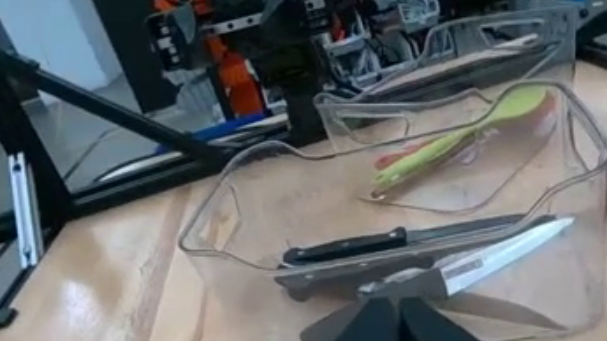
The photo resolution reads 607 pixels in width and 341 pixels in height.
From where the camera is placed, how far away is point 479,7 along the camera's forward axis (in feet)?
8.137

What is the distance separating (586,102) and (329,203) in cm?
30.7

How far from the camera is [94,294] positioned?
22.76 inches

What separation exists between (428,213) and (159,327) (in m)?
0.257

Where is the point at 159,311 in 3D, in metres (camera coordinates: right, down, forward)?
(-0.129, 0.127, 0.509)

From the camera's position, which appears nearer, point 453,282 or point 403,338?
point 403,338

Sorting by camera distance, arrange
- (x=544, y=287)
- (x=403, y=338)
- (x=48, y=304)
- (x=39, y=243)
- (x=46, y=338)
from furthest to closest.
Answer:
(x=39, y=243) → (x=48, y=304) → (x=46, y=338) → (x=544, y=287) → (x=403, y=338)

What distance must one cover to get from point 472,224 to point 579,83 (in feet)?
1.092

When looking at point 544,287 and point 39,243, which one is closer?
point 544,287

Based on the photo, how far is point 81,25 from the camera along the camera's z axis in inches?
180.16

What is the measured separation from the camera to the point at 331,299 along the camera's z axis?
0.378 meters

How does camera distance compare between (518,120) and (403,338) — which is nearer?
(403,338)

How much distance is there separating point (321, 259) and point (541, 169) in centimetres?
22.7

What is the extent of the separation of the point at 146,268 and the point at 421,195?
11.54 inches

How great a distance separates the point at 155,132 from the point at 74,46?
4266 millimetres

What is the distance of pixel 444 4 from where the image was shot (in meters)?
2.496

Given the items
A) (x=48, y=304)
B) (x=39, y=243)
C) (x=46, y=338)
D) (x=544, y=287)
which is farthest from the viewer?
(x=39, y=243)

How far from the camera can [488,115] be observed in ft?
1.960

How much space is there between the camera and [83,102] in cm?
74.2

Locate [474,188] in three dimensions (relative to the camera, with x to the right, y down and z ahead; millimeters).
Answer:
(160, 18, 528)

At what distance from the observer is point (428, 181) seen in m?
0.571

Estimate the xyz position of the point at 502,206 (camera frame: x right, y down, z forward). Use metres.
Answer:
(0.172, 0.031, 0.483)

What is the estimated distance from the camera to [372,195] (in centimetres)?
58.3
